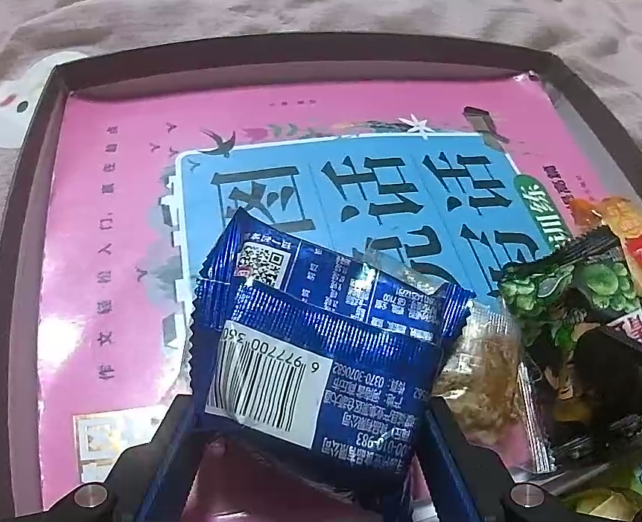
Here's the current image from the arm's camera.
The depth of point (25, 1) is 243 millimetres.
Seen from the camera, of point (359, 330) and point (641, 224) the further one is point (641, 224).
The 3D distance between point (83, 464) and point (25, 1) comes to 315 millimetres.
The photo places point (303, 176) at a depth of 200 millimetres.
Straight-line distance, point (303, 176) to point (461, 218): 72 millimetres.
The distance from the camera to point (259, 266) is 108 millimetres.
